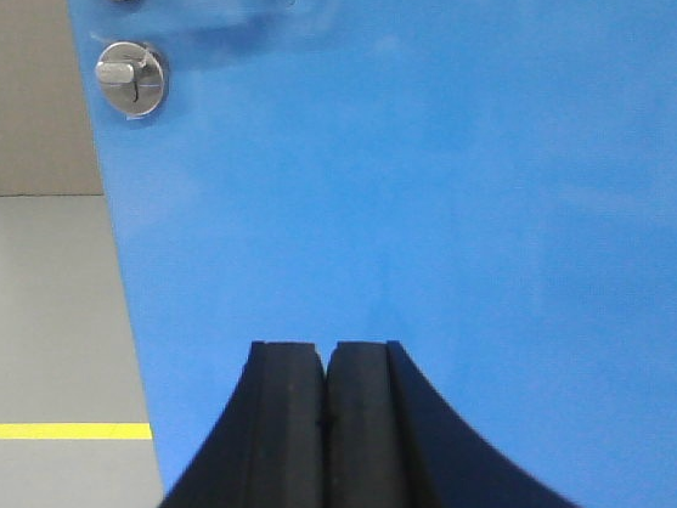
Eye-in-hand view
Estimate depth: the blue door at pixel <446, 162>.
approximately 434 mm

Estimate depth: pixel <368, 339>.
approximately 512 mm

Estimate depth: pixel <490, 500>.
approximately 73 mm

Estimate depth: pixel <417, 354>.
approximately 511 mm

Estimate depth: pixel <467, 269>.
approximately 471 mm

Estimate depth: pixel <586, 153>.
approximately 422 mm

